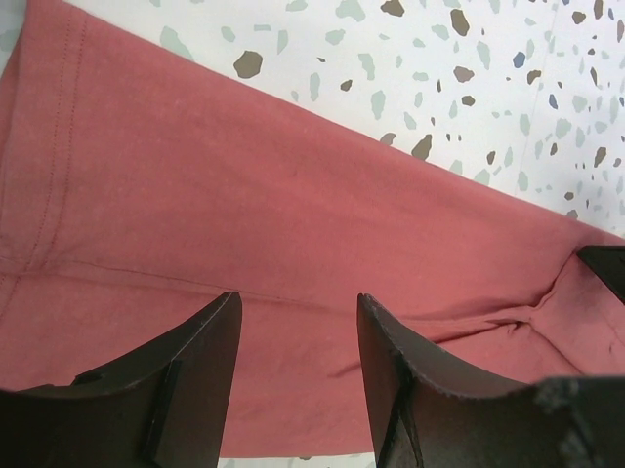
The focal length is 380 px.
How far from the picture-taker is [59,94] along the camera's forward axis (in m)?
0.188

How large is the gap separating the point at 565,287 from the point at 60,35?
17.72 inches

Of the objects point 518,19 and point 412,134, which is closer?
point 412,134

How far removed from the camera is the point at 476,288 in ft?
1.079

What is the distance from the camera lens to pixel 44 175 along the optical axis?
0.190 metres

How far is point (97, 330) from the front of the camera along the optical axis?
0.208 meters

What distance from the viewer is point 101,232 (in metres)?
0.204

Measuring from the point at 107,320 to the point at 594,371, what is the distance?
19.26 inches

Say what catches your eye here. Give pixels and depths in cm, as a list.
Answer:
- cloth (244,195): 23.5 cm

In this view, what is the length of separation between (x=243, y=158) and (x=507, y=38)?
24.6 centimetres

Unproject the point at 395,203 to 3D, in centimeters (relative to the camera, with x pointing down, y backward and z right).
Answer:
(-2.5, -28.2, 5.6)

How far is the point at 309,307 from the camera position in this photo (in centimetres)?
26.2

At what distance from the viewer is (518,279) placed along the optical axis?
0.351m

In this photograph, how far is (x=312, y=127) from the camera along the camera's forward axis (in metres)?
0.248

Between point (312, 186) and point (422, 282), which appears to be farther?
point (422, 282)

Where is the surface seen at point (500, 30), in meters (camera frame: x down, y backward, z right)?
(-0.169, -0.307, 0.148)

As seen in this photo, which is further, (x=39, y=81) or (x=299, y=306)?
(x=299, y=306)

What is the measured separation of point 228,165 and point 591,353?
1.438ft
